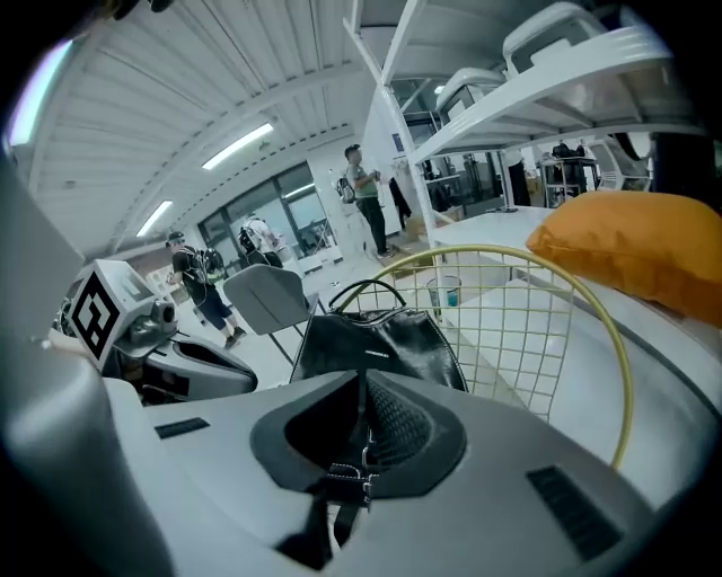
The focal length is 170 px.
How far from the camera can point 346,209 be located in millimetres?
4092

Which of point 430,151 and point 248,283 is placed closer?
point 430,151

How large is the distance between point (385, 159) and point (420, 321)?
4.956 m

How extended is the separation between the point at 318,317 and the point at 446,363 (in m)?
0.207

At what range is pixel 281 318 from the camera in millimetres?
974

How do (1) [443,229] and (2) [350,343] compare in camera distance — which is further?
(1) [443,229]

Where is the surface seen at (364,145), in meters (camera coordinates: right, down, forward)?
(0.114, -3.698, 3.728)

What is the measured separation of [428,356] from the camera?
0.234m

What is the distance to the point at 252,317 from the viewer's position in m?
0.917

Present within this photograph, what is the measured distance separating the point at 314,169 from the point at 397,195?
231.4 centimetres

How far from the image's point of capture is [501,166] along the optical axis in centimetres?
73.6

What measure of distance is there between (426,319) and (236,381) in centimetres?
26.1

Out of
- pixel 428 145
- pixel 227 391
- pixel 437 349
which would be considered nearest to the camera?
pixel 227 391

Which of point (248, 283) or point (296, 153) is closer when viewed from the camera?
point (248, 283)

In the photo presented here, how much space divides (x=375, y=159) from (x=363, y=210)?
7.073 feet

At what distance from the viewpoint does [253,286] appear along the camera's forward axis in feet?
2.694

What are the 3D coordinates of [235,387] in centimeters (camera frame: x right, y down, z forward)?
(-12.3, 9.9, 13.1)

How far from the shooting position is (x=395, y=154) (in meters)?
3.794

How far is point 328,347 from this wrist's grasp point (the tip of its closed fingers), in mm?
164

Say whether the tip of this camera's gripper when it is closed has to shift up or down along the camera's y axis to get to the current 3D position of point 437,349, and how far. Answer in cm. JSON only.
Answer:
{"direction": "down", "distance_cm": 4.0}

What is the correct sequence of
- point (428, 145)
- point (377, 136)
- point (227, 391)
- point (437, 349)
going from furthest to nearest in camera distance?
point (377, 136), point (428, 145), point (437, 349), point (227, 391)

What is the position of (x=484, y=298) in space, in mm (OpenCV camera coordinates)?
(712, 65, 856)

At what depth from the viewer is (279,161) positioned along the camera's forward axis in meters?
3.826

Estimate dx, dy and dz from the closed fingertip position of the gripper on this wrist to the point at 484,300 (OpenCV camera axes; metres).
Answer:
(0.703, 0.023, 0.729)

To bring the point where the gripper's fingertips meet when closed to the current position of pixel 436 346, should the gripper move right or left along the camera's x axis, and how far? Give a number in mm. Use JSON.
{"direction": "right", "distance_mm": 118}

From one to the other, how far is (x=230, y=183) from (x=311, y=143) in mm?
2600

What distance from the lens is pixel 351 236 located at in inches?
167.65
